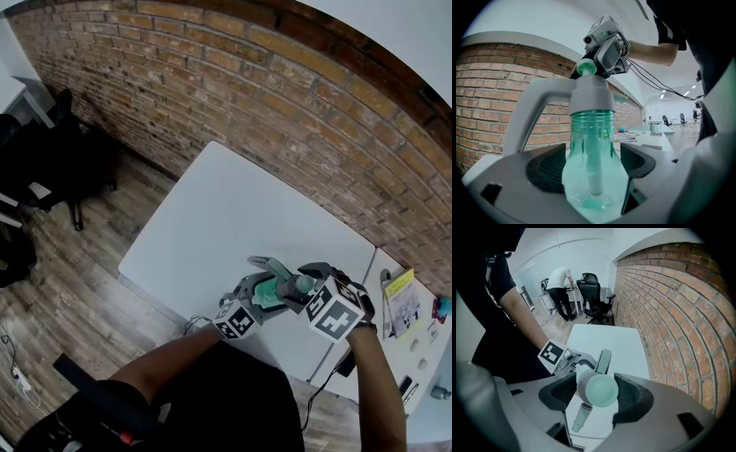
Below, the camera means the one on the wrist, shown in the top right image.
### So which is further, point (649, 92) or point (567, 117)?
Point (649, 92)

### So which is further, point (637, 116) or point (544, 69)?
Point (637, 116)

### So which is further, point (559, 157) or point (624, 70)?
Point (624, 70)

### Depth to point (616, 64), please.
5.7 in

